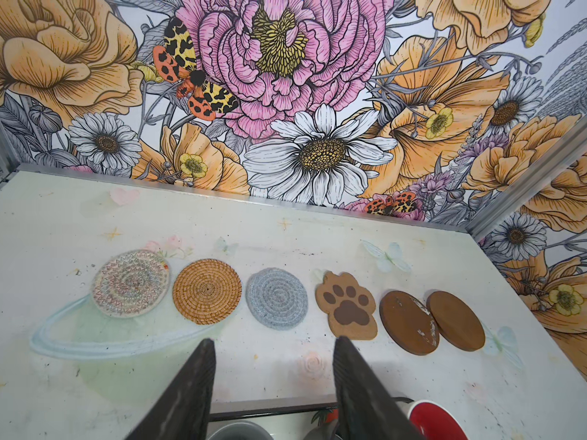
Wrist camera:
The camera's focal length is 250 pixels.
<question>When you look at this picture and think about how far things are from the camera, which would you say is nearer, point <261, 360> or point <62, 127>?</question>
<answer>point <261, 360></answer>
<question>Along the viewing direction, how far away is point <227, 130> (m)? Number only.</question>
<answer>0.491</answer>
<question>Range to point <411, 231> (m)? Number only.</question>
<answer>0.696</answer>
